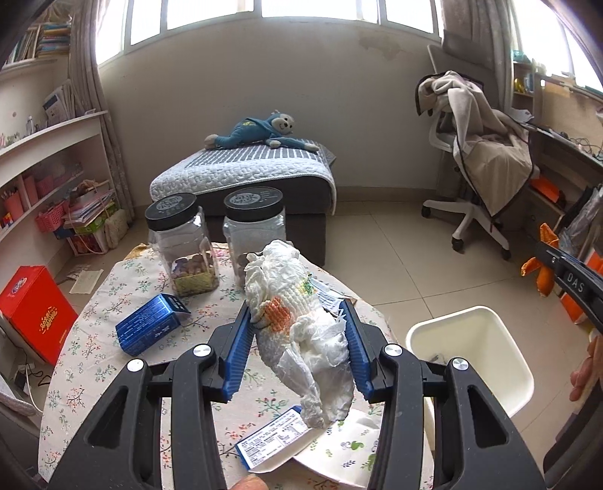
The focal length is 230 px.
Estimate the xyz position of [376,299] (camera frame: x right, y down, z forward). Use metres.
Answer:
(0.261, 0.161, 0.719)

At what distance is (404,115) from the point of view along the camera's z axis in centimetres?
101.8

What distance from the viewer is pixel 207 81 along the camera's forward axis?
0.864 meters

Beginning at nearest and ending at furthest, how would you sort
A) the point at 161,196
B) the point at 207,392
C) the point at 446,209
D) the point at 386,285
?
the point at 207,392, the point at 161,196, the point at 386,285, the point at 446,209

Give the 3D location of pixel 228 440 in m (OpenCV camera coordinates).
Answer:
(-0.080, 0.225, 0.197)

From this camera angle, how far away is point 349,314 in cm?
10.7

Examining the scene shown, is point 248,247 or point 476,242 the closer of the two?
point 248,247

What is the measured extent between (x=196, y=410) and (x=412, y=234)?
44.84 inches

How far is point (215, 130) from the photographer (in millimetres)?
1023

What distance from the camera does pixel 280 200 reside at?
1.114ft

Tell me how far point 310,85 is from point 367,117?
0.339 m

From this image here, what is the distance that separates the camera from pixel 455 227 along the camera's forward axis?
106.5 cm

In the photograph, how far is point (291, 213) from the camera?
0.657m

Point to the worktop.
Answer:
(94, 339)

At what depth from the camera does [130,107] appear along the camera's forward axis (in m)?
0.855

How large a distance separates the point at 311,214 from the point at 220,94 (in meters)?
0.828

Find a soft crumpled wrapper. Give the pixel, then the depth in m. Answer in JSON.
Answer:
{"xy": [298, 324], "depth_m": 0.097}

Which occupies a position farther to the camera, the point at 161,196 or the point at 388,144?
the point at 388,144

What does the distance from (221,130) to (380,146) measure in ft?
2.793
